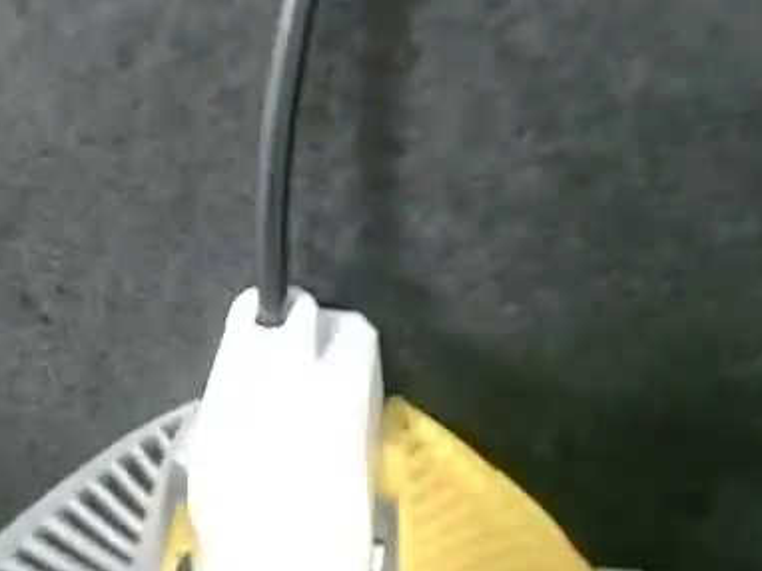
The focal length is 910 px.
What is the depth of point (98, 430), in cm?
15.5
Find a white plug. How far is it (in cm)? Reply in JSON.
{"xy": [284, 432], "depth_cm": 10.6}
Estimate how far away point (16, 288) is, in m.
0.142
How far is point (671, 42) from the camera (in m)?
0.082
